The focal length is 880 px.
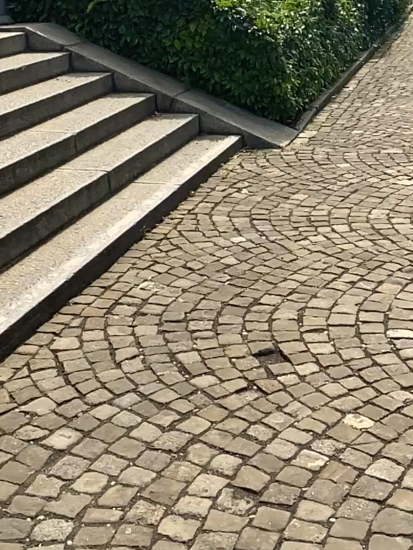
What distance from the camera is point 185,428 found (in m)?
2.80

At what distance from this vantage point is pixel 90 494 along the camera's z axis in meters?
2.50

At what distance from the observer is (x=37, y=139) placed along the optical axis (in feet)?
16.4

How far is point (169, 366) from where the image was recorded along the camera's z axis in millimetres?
3189

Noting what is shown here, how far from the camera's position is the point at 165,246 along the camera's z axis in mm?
4331

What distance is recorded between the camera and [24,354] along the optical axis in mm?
3270

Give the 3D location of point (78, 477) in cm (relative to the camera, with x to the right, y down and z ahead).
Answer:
(-36, 57, 258)

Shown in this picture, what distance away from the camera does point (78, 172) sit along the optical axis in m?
4.84

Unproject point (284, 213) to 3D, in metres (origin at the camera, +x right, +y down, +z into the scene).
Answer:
(0.44, -0.34, 4.87)

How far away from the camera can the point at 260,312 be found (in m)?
3.58

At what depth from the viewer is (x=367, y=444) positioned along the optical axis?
2649mm
